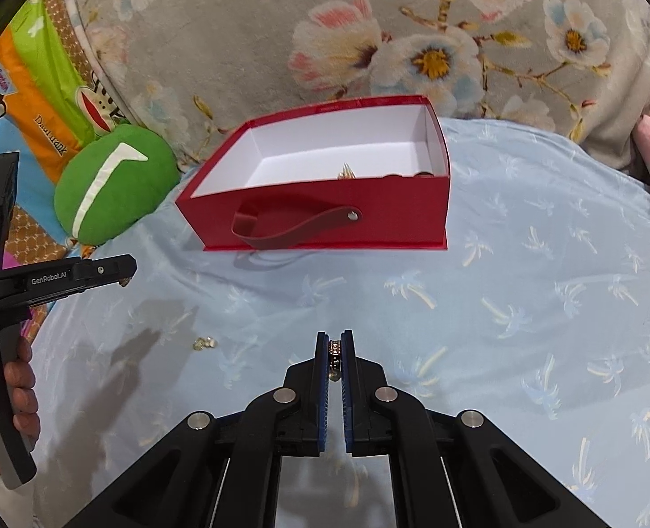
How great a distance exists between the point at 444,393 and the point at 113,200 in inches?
28.72

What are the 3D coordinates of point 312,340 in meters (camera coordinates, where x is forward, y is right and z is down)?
(0.234, -0.011, 0.066)

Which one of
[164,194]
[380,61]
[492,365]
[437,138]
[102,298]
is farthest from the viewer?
[164,194]

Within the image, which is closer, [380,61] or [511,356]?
[511,356]

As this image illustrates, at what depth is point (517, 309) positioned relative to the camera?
0.206 metres

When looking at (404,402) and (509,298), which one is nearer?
(404,402)

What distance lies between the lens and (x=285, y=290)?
11.21 inches

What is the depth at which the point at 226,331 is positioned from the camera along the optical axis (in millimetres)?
260

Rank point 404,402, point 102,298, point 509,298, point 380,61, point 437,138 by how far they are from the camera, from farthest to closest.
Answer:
point 380,61 > point 102,298 > point 437,138 > point 509,298 > point 404,402

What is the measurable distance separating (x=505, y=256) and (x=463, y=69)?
36.4 centimetres

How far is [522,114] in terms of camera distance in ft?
1.278

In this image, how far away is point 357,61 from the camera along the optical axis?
397mm

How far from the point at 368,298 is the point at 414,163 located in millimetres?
251

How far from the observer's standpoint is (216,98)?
481 millimetres

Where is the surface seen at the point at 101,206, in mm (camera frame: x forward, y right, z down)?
(493, -537, -142)

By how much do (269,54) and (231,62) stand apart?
81mm

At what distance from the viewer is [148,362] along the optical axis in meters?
0.247

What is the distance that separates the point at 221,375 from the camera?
22.3 cm

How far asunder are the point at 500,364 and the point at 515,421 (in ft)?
0.164

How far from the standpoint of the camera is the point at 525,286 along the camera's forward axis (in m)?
0.221

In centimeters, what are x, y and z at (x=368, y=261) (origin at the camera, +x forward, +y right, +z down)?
(29.1, 4.6, -0.3)

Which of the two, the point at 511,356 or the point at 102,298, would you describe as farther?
the point at 102,298

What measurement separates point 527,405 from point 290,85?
0.592 meters
